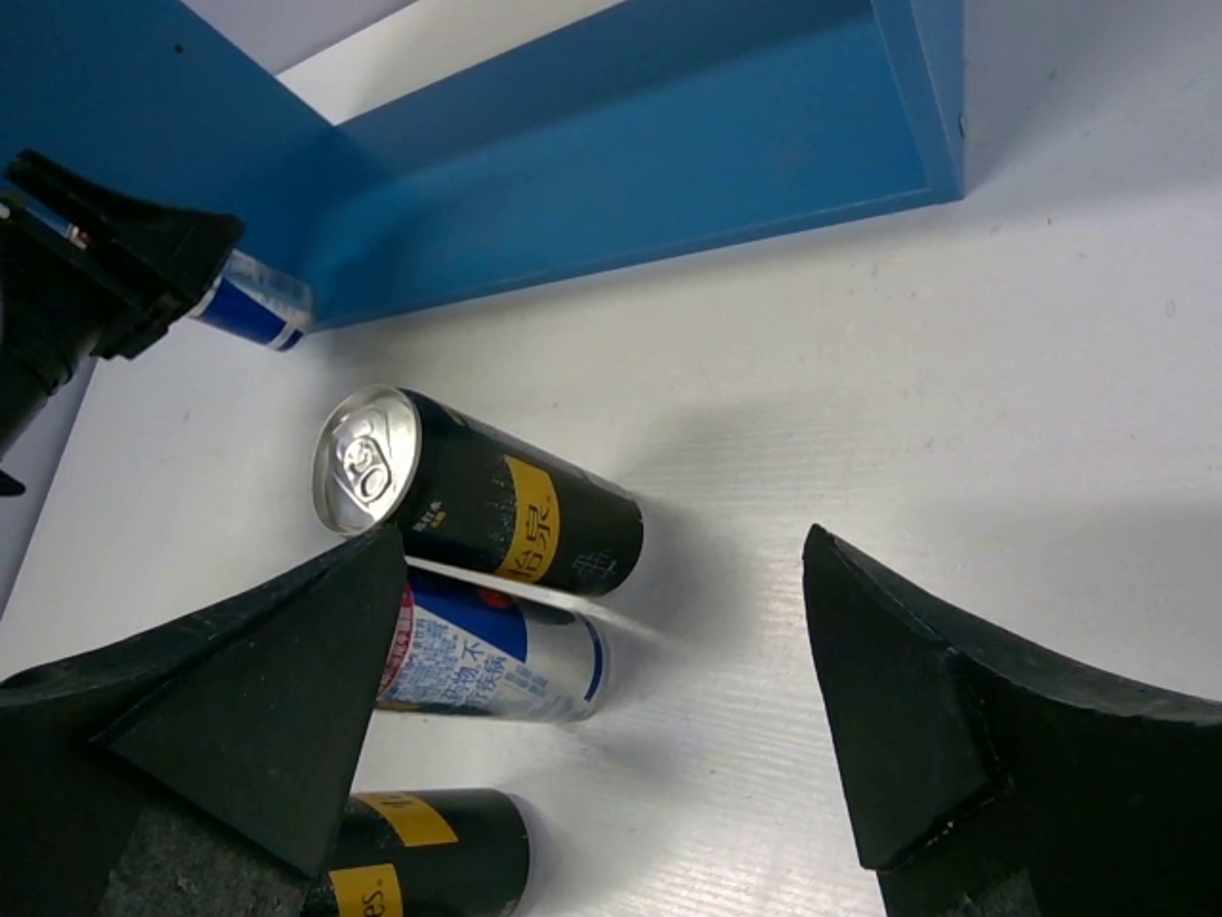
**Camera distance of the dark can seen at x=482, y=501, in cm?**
Roughly 26.4 centimetres.

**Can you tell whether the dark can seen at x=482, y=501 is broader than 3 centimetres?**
Yes.

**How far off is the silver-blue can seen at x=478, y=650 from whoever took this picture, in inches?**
Roughly 10.8 inches.

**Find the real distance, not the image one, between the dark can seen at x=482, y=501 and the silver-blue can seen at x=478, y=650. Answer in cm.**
Roughly 5.6 centimetres.

